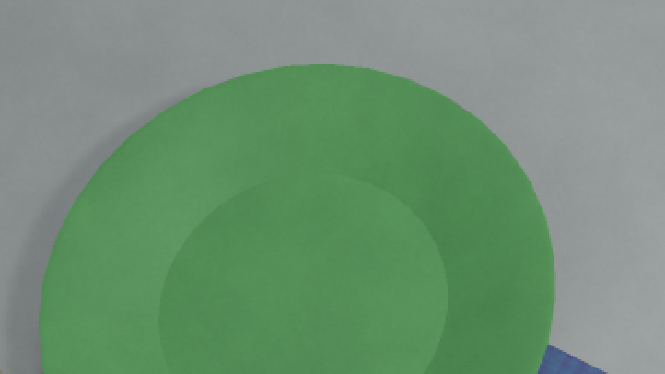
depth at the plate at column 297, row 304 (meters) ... 0.663
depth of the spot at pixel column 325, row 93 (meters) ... 0.694
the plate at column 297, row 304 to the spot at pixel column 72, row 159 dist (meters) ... 0.131
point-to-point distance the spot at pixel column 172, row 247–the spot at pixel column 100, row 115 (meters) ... 0.081
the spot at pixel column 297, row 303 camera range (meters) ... 0.664
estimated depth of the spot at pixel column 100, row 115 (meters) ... 0.729
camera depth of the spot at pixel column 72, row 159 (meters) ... 0.721
